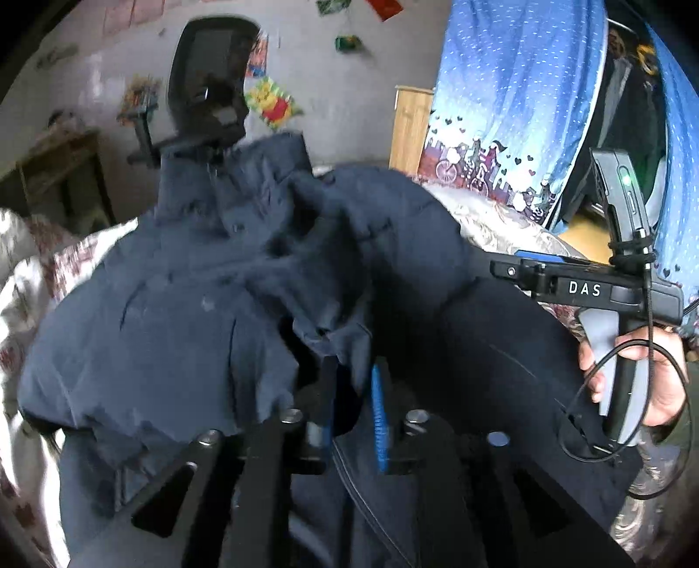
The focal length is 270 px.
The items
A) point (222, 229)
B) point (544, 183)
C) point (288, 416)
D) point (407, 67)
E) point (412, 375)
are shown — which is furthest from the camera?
point (407, 67)

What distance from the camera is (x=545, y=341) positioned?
241mm

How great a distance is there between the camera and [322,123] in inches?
69.98

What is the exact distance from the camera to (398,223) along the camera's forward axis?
0.314 m

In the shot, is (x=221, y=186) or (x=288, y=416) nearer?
(x=288, y=416)

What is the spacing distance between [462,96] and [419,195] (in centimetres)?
87.7

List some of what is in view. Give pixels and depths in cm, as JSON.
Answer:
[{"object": "floral bedspread", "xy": [493, 218], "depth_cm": 38.5}, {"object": "office chair", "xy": [209, 88], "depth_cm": 66.3}]

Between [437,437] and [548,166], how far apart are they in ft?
3.216

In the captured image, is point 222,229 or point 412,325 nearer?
point 412,325

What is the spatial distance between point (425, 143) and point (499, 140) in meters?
0.324

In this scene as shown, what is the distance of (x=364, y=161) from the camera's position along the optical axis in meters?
2.218

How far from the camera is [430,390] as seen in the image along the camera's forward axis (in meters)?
0.197

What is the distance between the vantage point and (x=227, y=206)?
325mm

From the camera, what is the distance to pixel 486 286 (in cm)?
29.2

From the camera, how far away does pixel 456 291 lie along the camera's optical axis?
0.915 feet

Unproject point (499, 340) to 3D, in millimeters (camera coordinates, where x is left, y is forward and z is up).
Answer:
(-154, 246, -47)

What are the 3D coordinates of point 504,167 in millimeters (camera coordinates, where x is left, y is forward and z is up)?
(-572, 797, 473)

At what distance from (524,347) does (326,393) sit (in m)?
0.248
